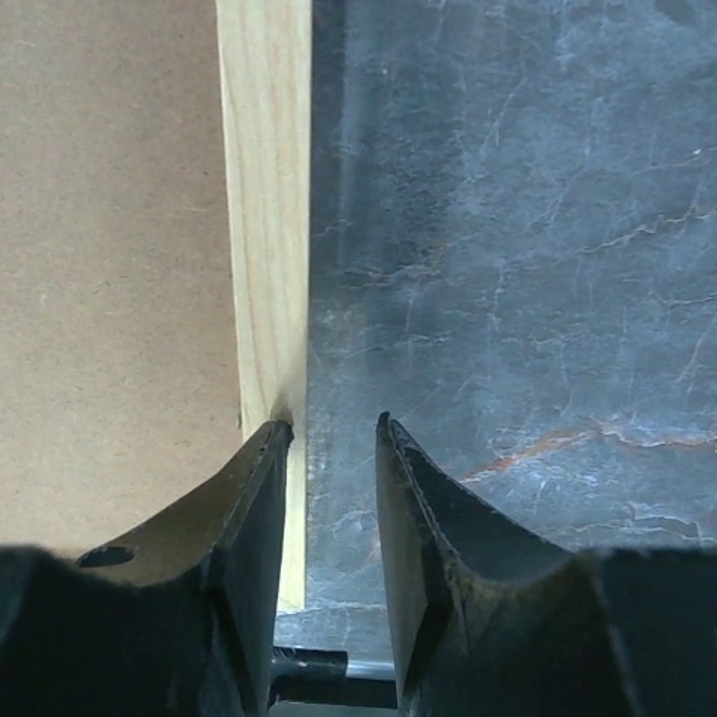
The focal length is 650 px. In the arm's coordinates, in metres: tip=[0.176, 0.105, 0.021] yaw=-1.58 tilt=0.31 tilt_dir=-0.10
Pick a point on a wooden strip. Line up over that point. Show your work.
Wooden strip: at (268, 359)
Going straight down, the gripper lands at: (329, 387)
Gap right in the image ≈ -0.014 m
Gap up in the image ≈ 0.017 m
Image right, in the arm's axes = (cos(yaw), sin(yaw)) = (cos(-1.58), sin(-1.58)) = (-0.009, -1.000)
Image up, in the arm's axes = (-sin(yaw), cos(yaw)) = (1.000, -0.009)
Move = gap right · image right + gap up · image up = -0.014 · (-0.009, -1.000) + 0.017 · (1.000, -0.009) = (0.017, 0.014) m
Target = tip + move = (0.176, 0.105) + (0.017, 0.014) = (0.193, 0.119) m
Distance to move = √(0.017² + 0.014²) = 0.022 m
Lined up already (within 0.02 m)? 0.022 ≥ 0.02, so no
